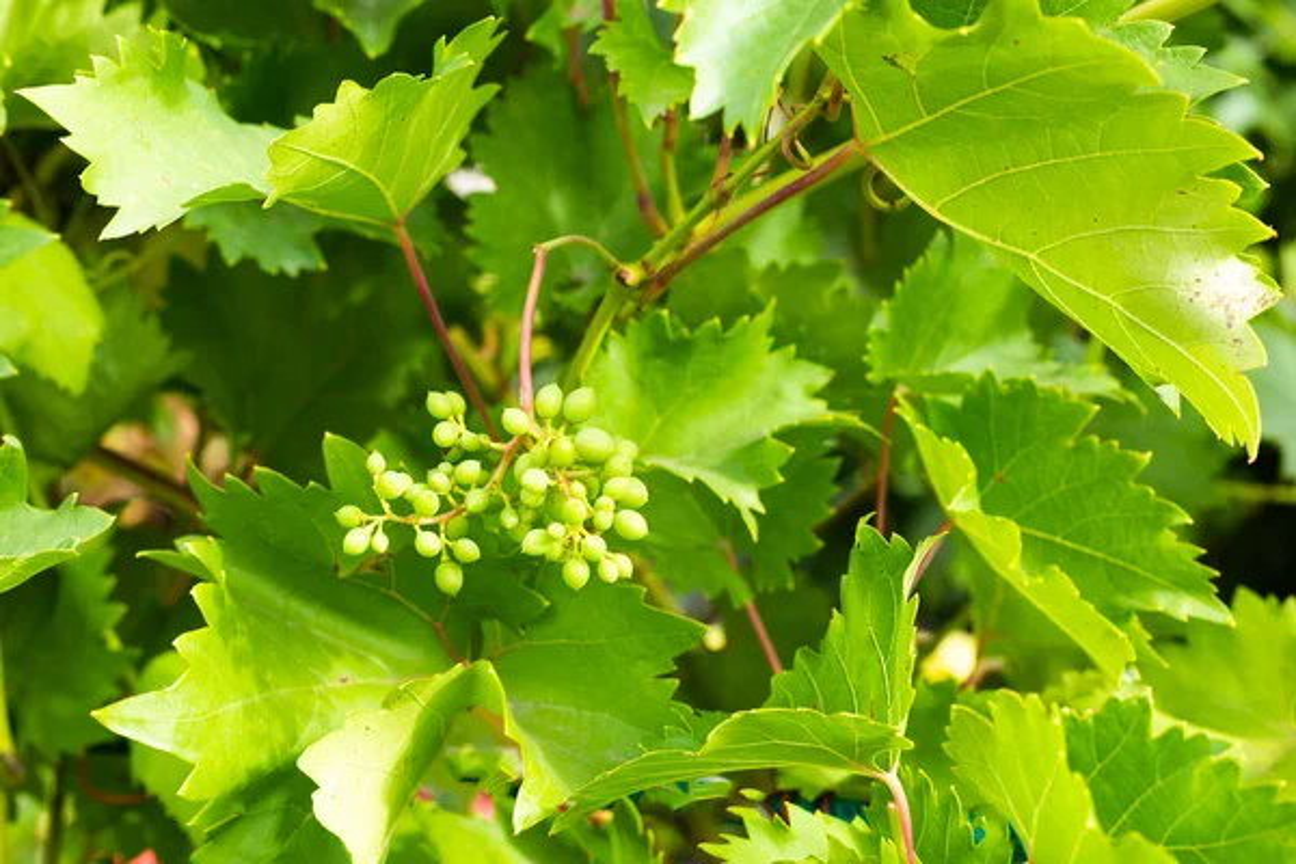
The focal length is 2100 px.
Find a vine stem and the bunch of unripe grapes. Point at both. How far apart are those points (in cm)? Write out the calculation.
Vine stem: at (443, 329), depth: about 55.0 cm
Bunch of unripe grapes: at (513, 491), depth: about 50.4 cm
Offset across the image: about 4.6 cm
Depth offset = 55.0 - 50.4 = 4.6 cm
Straight-line distance = sqrt(offset across the image^2 + depth offset^2) = sqrt(4.6^2 + 4.6^2) = 6.5 cm
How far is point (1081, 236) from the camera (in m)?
0.473
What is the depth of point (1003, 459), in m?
0.568
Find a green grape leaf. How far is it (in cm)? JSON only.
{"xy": [275, 644], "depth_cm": 50.2}
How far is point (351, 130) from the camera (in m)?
0.482
